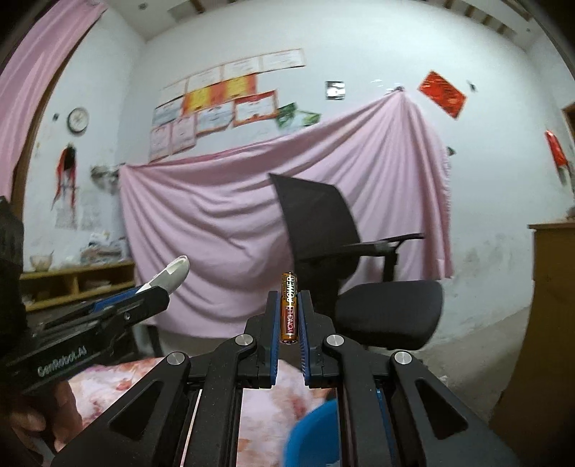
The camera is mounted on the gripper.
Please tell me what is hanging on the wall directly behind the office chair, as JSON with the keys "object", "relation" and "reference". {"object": "pink cloth", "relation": "behind", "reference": "office chair"}
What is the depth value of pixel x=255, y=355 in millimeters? 73 mm.
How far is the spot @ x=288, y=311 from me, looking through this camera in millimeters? 111 mm.
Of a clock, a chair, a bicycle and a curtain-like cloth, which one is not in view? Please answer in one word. Bicycle
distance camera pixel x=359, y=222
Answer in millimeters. 1023 mm.
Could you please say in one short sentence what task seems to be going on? A gripper seems to be holding a thin, upright object between its black fingers.
